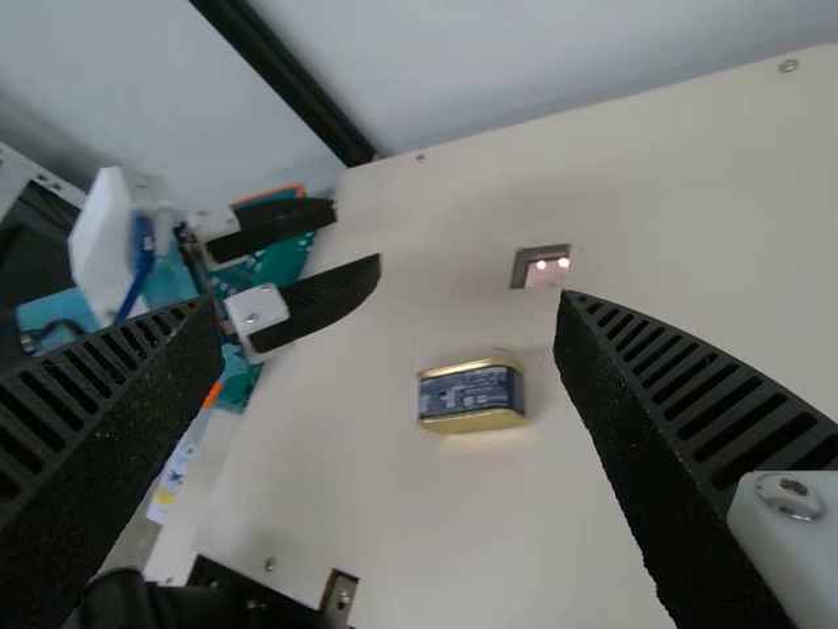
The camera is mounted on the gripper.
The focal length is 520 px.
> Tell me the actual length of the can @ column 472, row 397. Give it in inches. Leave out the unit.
3.8
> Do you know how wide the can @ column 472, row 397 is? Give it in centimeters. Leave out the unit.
6.5
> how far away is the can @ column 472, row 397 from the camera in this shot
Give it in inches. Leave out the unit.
17.7
